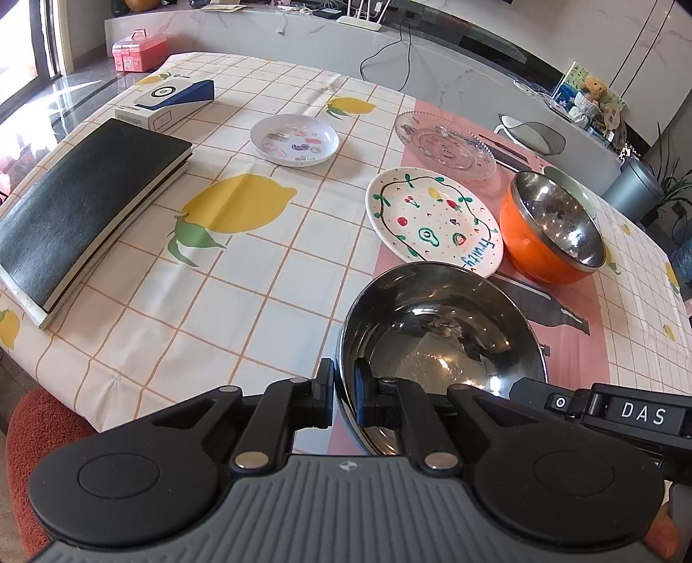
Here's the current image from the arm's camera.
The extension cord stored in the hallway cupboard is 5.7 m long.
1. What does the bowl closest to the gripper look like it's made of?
Shiny metal
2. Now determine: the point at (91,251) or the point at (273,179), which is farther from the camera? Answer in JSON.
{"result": "point at (273,179)"}
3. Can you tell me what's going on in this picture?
A black gripper is held over a table with a lemon-patterned tablecloth, where bowls, plates, a dark book and a small box are laid out.
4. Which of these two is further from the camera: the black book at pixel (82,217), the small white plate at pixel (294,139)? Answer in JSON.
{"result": "small white plate"}
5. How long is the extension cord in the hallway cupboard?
5.7 m
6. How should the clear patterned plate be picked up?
Gently, by its rim
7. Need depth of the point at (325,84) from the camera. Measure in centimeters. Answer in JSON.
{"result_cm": 42}
